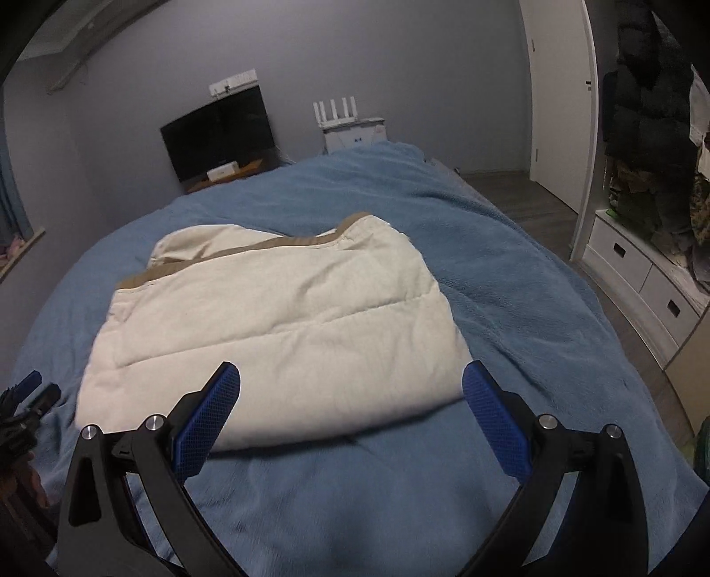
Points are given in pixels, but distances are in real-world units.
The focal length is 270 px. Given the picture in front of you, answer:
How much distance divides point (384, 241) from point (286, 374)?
198 mm

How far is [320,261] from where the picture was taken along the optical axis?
32.7cm

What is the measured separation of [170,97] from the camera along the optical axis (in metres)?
1.164

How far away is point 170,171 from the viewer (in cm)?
145.4

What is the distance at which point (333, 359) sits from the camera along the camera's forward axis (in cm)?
23.6

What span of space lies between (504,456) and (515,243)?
1.252 feet

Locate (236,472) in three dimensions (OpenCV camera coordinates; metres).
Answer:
(-0.117, 0.184, 0.210)

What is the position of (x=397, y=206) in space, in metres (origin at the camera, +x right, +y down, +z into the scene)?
(0.085, -0.158, 0.501)

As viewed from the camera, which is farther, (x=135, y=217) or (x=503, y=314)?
(x=135, y=217)

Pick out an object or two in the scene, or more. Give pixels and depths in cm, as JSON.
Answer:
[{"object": "white router", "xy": [339, 120], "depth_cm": 148.9}, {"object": "blue blanket", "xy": [510, 284], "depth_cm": 32.0}, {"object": "dark TV", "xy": [220, 133], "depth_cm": 134.8}]

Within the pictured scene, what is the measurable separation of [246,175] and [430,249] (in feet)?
4.419

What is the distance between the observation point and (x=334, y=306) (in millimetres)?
271

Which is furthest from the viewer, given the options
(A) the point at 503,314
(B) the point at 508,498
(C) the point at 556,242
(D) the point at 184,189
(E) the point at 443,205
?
(D) the point at 184,189

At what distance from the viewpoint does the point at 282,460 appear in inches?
8.66

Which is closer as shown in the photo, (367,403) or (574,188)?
(367,403)

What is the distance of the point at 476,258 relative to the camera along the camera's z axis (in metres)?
0.368

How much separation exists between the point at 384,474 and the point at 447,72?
7.048ft

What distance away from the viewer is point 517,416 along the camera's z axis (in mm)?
69
